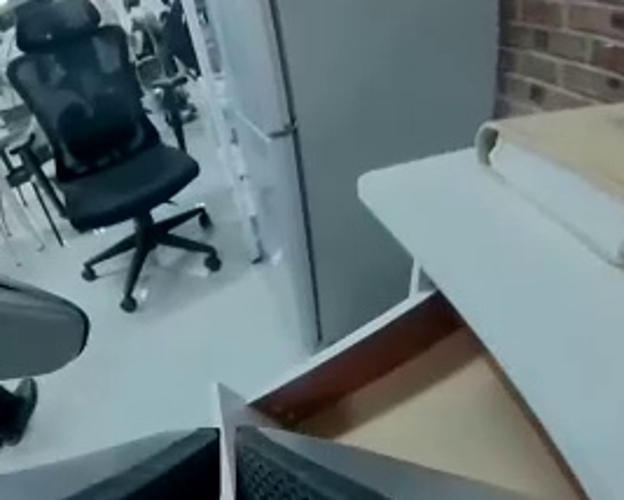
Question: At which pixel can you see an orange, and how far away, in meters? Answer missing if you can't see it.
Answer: missing

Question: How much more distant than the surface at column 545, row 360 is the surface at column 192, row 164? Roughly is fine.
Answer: approximately 1.01 metres

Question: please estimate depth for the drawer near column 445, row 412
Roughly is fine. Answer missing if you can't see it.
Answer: approximately 0.39 metres

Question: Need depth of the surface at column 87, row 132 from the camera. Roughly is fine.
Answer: approximately 1.25 metres

